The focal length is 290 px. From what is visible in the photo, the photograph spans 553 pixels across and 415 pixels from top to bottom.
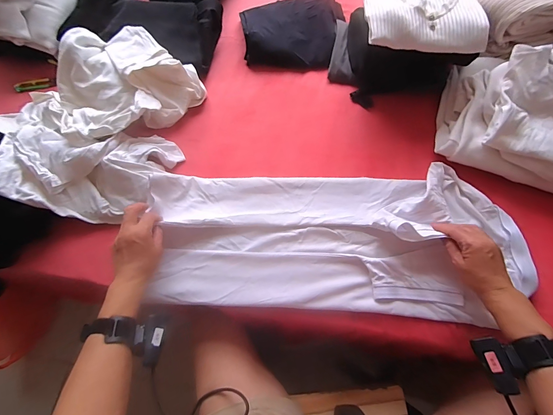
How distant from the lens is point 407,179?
59.2 centimetres

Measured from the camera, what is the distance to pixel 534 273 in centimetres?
51.2

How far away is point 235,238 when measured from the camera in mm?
563

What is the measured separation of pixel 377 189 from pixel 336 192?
0.082m

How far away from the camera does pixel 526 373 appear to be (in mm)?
376

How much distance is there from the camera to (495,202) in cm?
57.1

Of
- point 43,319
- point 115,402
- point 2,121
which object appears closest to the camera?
point 115,402

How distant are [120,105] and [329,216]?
1.551 feet

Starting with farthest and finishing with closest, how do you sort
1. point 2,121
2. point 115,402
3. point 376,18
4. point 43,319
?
point 43,319, point 2,121, point 376,18, point 115,402

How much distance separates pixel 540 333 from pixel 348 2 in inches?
32.32

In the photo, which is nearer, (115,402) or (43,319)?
(115,402)

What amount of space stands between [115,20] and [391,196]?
0.759m

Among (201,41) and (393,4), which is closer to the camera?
(393,4)

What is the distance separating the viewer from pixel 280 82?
2.246 ft

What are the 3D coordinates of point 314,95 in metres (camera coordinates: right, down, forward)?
(0.089, -0.263, 0.676)

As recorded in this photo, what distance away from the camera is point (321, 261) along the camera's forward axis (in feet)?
1.777

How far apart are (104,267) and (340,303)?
461 mm

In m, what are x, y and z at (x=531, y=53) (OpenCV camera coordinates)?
(0.474, -0.287, 0.536)

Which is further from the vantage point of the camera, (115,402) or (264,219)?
(264,219)

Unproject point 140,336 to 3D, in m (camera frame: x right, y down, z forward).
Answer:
(-0.194, 0.185, 0.412)

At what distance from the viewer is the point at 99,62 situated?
59.3cm

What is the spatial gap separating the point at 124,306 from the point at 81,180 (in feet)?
0.949

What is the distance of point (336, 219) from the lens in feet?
1.818
